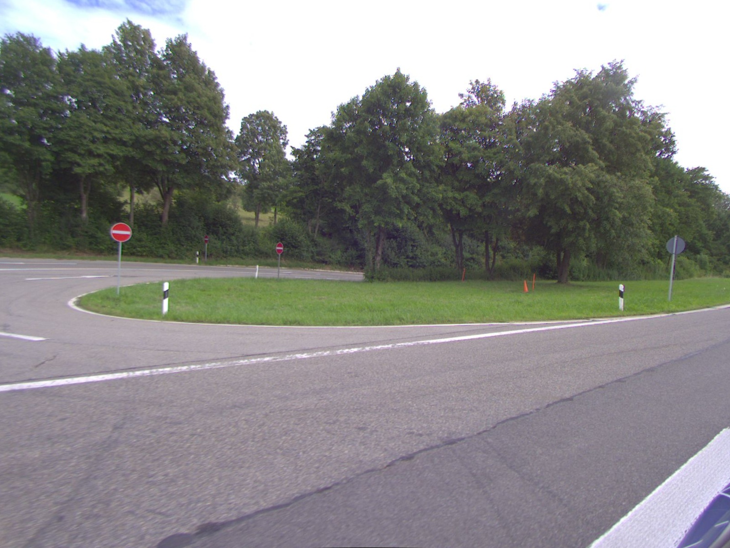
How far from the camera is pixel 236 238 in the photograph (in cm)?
4397

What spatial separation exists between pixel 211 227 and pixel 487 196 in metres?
26.0

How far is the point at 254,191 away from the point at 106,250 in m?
35.4

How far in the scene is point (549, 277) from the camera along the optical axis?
40.4m

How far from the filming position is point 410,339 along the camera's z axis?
939 centimetres

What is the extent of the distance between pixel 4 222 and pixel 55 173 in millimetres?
5578

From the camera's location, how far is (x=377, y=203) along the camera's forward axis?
1173 inches

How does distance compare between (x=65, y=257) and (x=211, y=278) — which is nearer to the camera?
(x=211, y=278)

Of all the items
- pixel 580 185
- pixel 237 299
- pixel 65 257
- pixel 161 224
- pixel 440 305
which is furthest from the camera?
pixel 161 224

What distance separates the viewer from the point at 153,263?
35.5m

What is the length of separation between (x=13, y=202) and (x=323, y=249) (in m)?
27.1

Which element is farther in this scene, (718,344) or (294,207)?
(294,207)

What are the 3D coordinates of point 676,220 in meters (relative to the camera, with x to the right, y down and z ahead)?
(29.82, -4.92, 42.97)

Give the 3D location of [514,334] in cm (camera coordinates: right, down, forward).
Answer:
(337, 131, 1019)

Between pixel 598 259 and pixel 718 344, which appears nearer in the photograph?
pixel 718 344

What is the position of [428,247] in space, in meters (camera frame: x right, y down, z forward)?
(8.21, -3.35, 58.53)

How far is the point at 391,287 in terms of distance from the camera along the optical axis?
85.6ft

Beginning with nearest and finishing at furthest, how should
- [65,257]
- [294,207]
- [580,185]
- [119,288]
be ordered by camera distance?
[119,288] → [580,185] → [65,257] → [294,207]

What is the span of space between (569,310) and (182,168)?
33.2 m

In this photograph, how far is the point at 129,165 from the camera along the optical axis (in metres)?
36.1

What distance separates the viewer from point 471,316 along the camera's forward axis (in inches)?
526

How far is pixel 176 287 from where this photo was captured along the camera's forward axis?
941 inches

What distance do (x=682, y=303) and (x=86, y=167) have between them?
1441 inches
